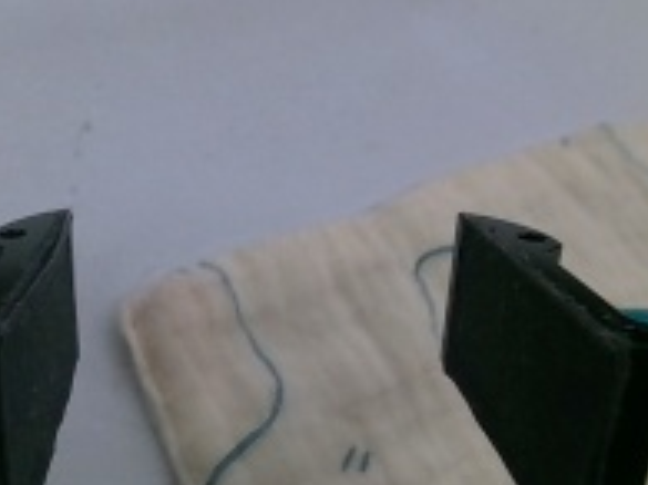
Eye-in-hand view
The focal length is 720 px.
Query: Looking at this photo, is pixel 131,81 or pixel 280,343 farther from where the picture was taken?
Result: pixel 131,81
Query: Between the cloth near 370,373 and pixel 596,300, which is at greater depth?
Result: cloth near 370,373
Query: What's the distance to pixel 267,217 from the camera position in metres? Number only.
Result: 0.153
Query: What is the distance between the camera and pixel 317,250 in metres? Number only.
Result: 0.152
